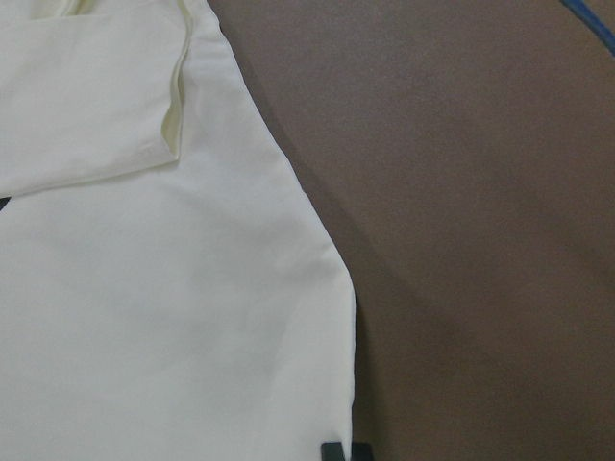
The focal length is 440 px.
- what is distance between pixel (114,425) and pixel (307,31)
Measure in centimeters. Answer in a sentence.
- The distance is about 24.5 centimeters.
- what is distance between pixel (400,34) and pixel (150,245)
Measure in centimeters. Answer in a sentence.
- The distance is about 18.3 centimeters.
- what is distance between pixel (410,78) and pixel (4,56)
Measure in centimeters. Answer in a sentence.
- The distance is about 28.9 centimeters.
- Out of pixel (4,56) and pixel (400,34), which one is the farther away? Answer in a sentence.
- Pixel (4,56) lies farther out.
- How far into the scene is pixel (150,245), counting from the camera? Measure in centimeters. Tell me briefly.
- Somewhere near 25.4 centimeters.
